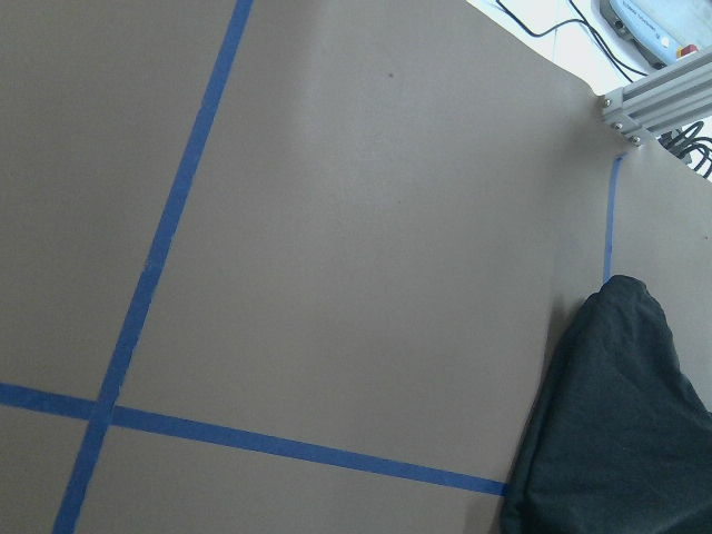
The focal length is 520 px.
which one is more distant the spot at pixel (280, 329) or the spot at pixel (555, 484) spot at pixel (555, 484)
How far from the camera would you say the spot at pixel (553, 160) is in inches? Number only. 19
What's the z-distance of the spot at pixel (10, 229) from the camera in inches? Number only. 10
What's the camera's distance to the spot at pixel (151, 85) in inches? Number only. 12
dist the spot at pixel (298, 19) to the spot at pixel (82, 256) in inches? Number only. 9
